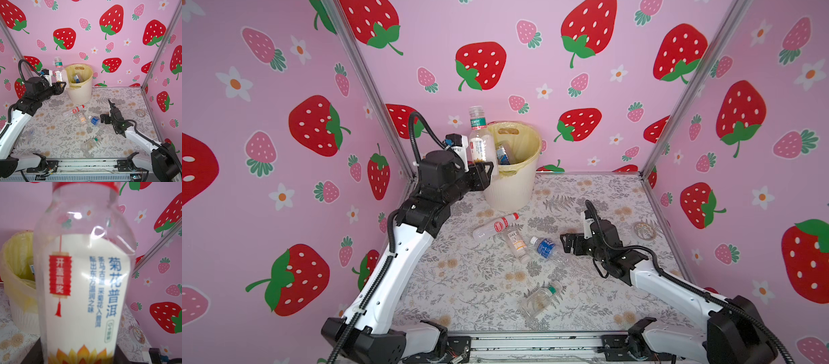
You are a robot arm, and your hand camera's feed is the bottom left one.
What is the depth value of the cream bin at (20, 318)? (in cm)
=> 32.5 centimeters
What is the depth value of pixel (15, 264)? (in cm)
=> 33.7 centimeters
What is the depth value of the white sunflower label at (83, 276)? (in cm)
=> 4.8 centimeters
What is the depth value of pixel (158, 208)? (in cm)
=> 57.6 centimeters
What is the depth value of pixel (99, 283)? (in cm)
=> 5.0 centimeters
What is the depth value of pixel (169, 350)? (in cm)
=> 68.7 centimeters
